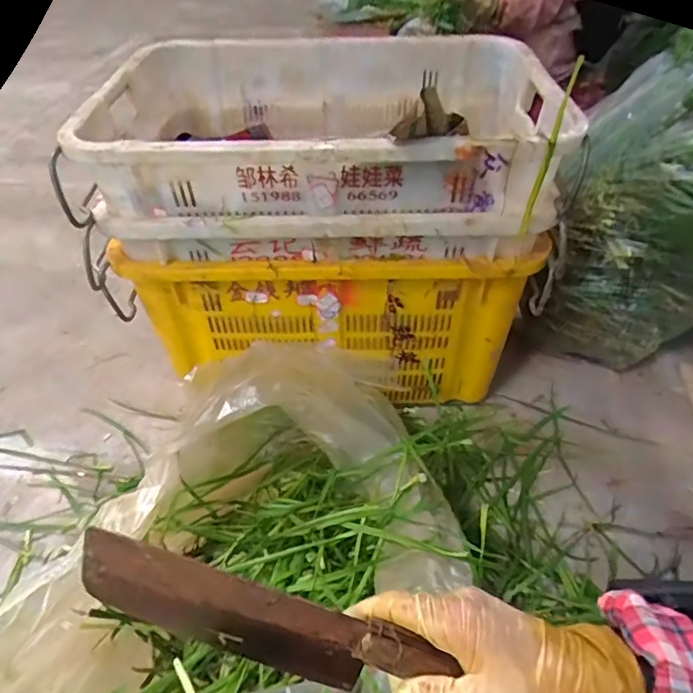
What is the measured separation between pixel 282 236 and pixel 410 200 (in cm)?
18.9

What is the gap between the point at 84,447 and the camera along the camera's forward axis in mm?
1032

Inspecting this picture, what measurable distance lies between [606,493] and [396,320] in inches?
18.24

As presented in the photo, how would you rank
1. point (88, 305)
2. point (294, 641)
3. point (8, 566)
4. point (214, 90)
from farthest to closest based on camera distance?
point (88, 305) → point (214, 90) → point (8, 566) → point (294, 641)

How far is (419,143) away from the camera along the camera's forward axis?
656mm

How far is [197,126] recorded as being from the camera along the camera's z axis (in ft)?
3.801

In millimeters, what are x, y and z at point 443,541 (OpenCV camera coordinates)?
(116, 233, 637)

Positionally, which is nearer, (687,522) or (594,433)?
(687,522)

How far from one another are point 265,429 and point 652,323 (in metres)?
0.754

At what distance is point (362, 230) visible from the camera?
758 mm

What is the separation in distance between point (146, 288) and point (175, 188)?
0.197 meters

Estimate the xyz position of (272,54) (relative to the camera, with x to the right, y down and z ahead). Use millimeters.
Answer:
(-154, -606, 1109)

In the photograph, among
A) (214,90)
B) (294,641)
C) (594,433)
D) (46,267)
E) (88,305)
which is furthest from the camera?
(46,267)

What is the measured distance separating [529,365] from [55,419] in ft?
3.245

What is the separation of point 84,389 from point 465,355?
81.0 cm

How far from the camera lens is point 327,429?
79.3cm

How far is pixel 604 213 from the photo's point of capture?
0.960 meters

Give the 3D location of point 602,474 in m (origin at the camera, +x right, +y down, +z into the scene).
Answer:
(0.447, 0.223, 0.934)

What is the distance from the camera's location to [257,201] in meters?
0.751

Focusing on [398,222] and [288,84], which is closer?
[398,222]

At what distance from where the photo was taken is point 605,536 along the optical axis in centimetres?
84.6

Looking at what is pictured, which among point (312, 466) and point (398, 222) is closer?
point (398, 222)

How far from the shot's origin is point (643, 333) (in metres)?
1.032
